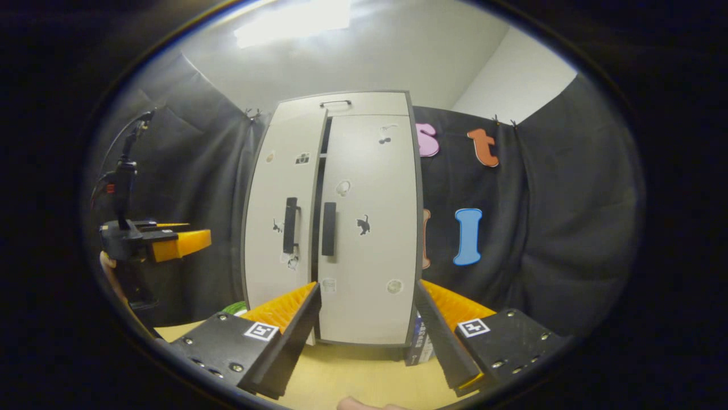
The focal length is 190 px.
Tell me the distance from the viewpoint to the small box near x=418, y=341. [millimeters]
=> 383
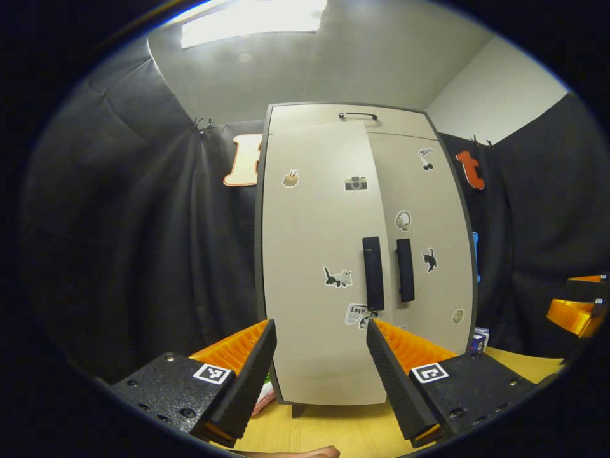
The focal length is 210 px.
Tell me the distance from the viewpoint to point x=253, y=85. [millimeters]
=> 1322
